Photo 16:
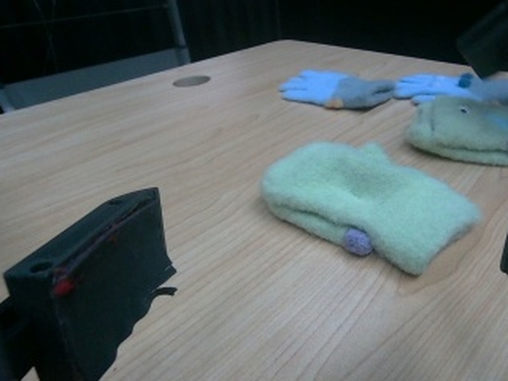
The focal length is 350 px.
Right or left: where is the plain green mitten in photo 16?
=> right
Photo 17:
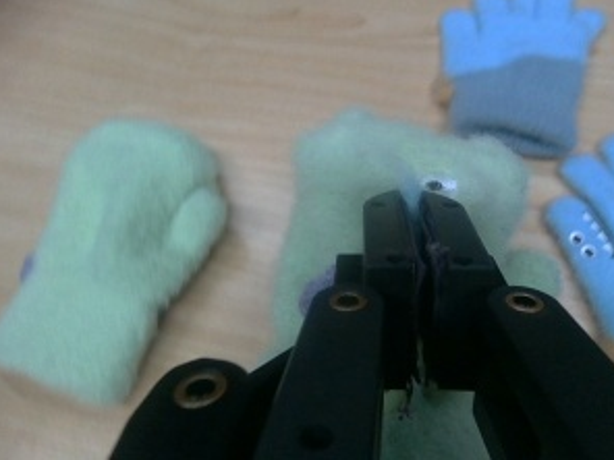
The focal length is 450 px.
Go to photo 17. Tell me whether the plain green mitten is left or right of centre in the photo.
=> left
